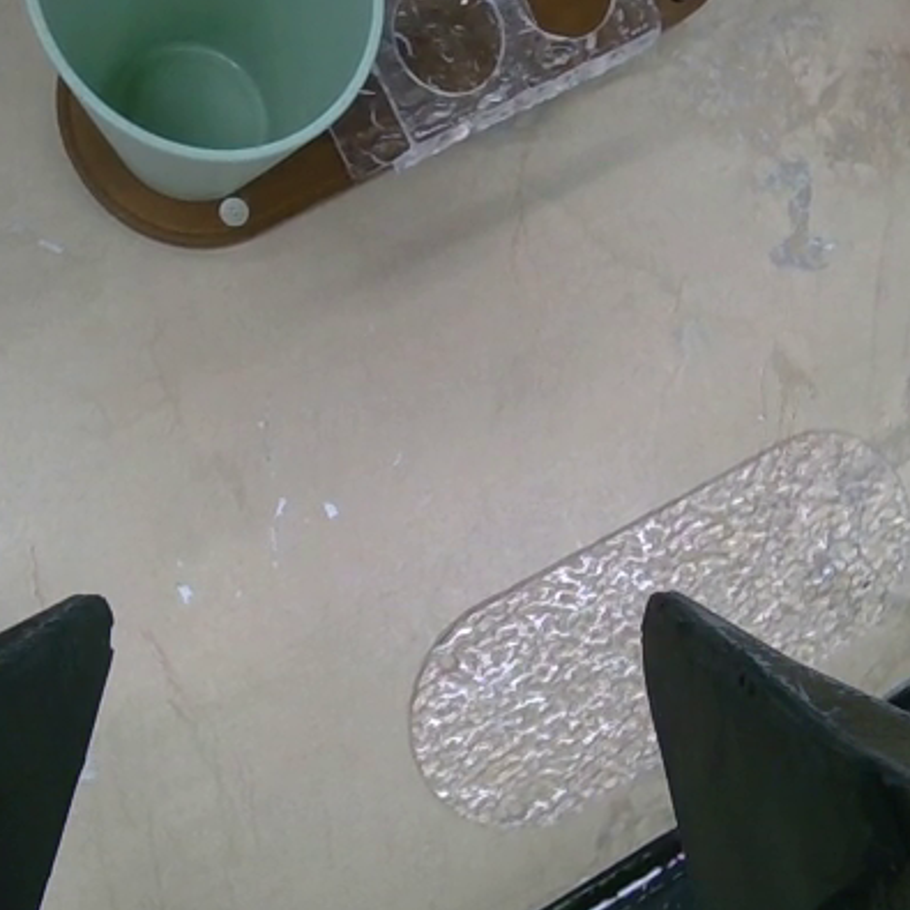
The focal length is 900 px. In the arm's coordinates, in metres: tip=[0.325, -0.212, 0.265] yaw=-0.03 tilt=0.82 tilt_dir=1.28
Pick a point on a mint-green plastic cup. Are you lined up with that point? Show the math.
Mint-green plastic cup: at (210, 28)
Going straight down, the gripper lands at: (245, 497)
Gap right in the picture ≈ -0.016 m
Gap up in the picture ≈ 0.175 m
Picture right, in the arm's axes = (cos(yaw), sin(yaw)) = (cos(-0.03), sin(-0.03)) = (1.000, -0.030)
Picture up, in the arm's axes = (-sin(yaw), cos(yaw)) = (0.030, 1.000)
Move = gap right · picture right + gap up · picture up = -0.016 · (1.000, -0.030) + 0.175 · (0.030, 1.000) = (-0.011, 0.175) m
Goal = tip + move = (0.325, -0.212) + (-0.011, 0.175) = (0.314, -0.037) m
Distance to move = √((-0.011)² + 0.175²) = 0.175 m
Lined up (within 0.02 m)? 0.175 ≥ 0.02, so no
